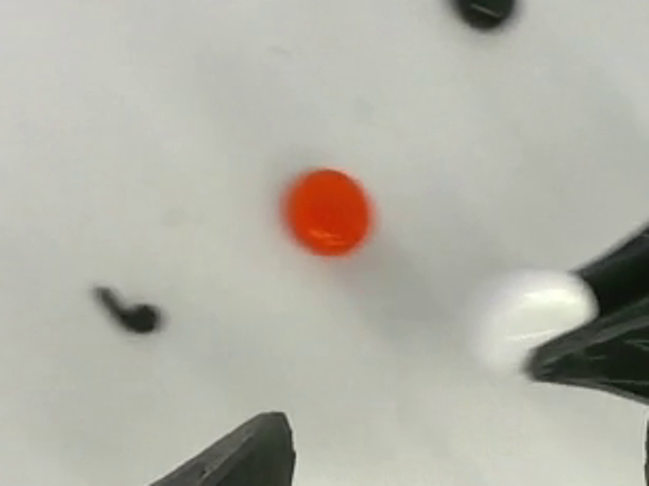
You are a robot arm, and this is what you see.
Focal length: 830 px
<question>Which is further into the scene, the point at (282,260) or the point at (506,279)?</question>
<answer>The point at (282,260)</answer>
<question>Which is further into the scene, the point at (165,449) or the point at (81,3)?</question>
<answer>The point at (81,3)</answer>
<question>Say the depth of the point at (639,58).</question>
<answer>0.612 meters</answer>
<question>Need depth of the point at (233,104) from the camera.</question>
<answer>0.478 meters</answer>
<question>What distance separates the point at (265,233) from the camera?</question>
<answer>0.456 meters</answer>
